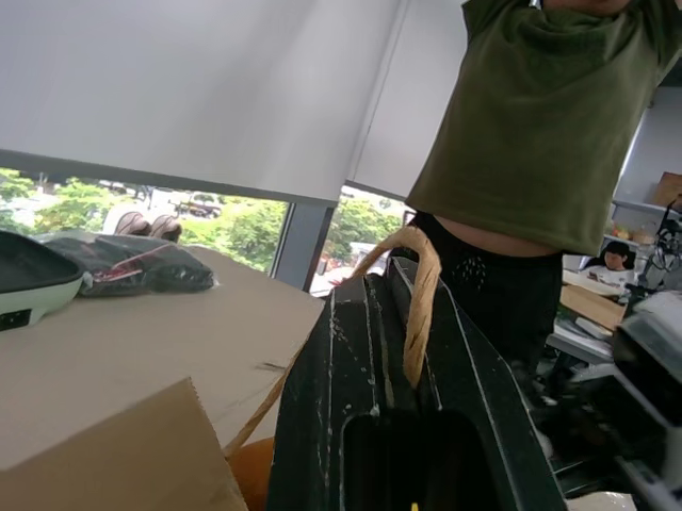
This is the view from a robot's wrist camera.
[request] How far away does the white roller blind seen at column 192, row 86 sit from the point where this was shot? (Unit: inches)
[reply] Depth: 32.6in.
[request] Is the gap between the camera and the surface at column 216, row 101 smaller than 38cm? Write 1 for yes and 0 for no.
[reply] 0
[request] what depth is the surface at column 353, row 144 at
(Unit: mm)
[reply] 1425mm.
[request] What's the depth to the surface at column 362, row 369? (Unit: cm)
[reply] 6.1cm from the camera.
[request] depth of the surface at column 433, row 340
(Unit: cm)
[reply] 6.5cm.
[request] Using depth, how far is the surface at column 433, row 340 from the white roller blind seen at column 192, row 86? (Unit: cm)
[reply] Somewhere around 89.4cm.
